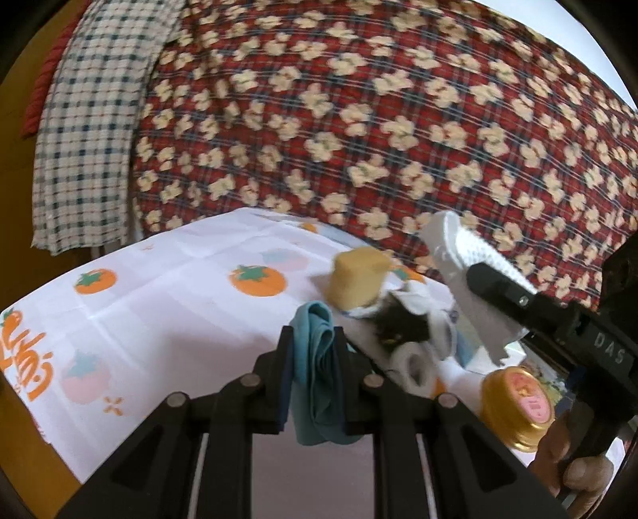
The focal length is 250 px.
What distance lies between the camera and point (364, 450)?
0.150 m

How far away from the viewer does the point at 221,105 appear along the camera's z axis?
1.681ft

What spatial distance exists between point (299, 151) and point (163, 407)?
53.6 cm

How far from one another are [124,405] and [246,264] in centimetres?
26.9

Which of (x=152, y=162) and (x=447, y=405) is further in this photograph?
(x=152, y=162)

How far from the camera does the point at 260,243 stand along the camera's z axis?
444 mm

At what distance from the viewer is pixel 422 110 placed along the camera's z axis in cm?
37.1

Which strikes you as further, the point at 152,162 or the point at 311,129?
the point at 152,162

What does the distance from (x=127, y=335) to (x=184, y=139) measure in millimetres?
650

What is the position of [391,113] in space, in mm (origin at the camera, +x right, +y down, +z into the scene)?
(161, -322, 397)

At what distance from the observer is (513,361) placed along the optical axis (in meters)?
0.236

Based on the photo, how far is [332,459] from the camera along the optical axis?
0.139 m

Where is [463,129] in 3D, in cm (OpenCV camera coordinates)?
(30.4, -28.9, 35.8)

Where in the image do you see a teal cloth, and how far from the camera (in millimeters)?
[317,383], 103 millimeters

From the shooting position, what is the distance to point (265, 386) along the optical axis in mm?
78

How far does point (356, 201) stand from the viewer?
0.503m

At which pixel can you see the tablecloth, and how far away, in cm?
[168, 304], 23.4 cm

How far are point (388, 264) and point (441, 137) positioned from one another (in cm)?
32.2

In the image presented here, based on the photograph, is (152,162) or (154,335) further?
(152,162)
